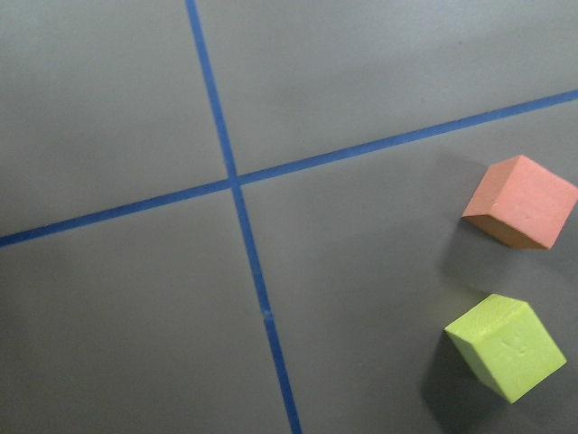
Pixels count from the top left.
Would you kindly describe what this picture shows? A salmon-pink block and a yellow-green block sit at the right side of a grey surface marked with crossing blue lines.
what depth is the surface at column 348, row 373 at
Report lengths in mm. 409 mm.
At what distance from the camera does the surface at column 460, row 54 appear, in mm? 429 mm.
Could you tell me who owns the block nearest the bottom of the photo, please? Sorry, I can't tell from the photo.
Find which of the surface at column 219, row 347 and the yellow-green block at pixel column 506, row 347 lies farther from the camera. The surface at column 219, row 347.
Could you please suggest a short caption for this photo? Two blocks on a grey surface
